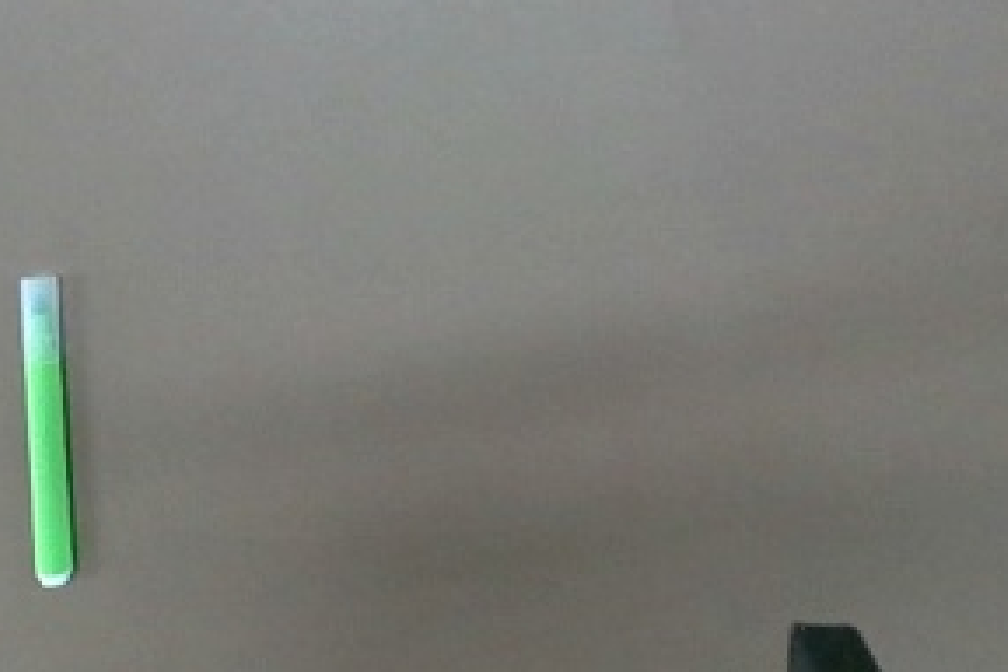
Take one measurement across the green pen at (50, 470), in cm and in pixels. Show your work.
Actual size ~ 13.2 cm
Endpoints: (40, 277), (56, 585)
Size in pixels = sqrt((56 - 40)**2 + (585 - 277)**2) = 308 px
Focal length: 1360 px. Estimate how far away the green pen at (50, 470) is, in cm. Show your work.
Depth = focal length * actual size / size in pixels = 1360 * 13.2 / 308 = 58.3 cm
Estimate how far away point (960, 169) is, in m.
0.556
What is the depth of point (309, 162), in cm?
56.8
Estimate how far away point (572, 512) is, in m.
0.573
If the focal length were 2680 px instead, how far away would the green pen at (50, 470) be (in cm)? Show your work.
Depth = focal length * actual size / size in pixels = 2680 * 13.2 / 308 = 114.9 cm
